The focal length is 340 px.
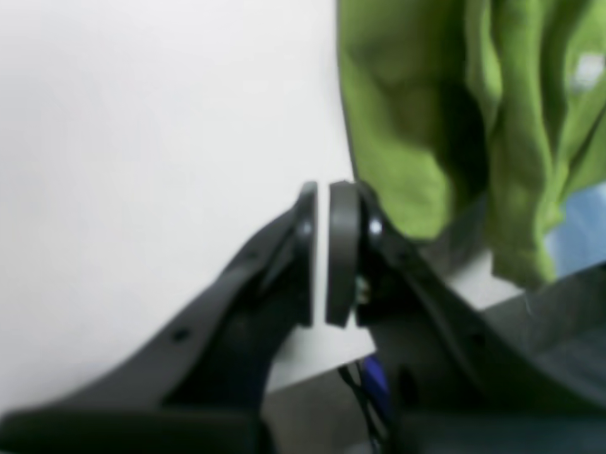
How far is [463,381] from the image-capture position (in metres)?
0.054

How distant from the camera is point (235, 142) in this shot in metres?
0.132

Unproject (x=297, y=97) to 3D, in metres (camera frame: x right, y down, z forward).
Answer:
(-0.002, -0.051, 0.137)

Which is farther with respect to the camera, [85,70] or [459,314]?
[85,70]

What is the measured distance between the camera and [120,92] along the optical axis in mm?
116

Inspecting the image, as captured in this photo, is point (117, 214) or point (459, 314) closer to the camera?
point (459, 314)

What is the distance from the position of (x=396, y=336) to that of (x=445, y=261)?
0.123m

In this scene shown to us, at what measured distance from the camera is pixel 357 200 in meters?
0.097

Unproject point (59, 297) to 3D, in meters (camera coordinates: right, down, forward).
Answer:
(-0.083, 0.024, 0.124)

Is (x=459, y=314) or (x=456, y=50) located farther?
(x=456, y=50)

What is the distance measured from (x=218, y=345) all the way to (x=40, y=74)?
104 millimetres

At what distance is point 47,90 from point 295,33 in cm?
8.4

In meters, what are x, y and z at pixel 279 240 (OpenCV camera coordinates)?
(-0.006, 0.004, 0.091)

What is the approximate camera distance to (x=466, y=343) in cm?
5.8

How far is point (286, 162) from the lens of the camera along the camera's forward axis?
0.141 meters

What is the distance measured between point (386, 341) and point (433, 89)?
0.110 meters

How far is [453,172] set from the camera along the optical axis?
0.156 m

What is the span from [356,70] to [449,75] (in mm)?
40

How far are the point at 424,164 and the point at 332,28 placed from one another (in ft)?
0.222

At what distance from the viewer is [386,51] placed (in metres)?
0.137

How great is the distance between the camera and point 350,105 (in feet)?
0.468
